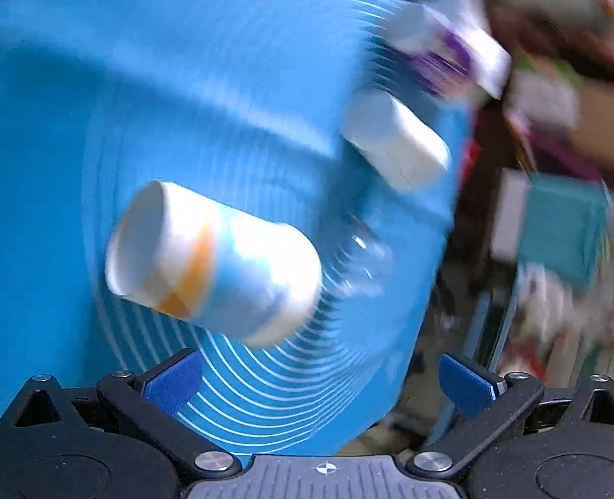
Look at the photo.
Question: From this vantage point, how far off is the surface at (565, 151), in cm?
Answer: ~86.0 cm

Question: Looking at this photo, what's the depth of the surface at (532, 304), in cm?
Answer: ~83.3 cm

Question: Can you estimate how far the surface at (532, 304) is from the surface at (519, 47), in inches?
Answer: ~32.5 in

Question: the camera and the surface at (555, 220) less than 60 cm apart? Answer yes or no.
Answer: No

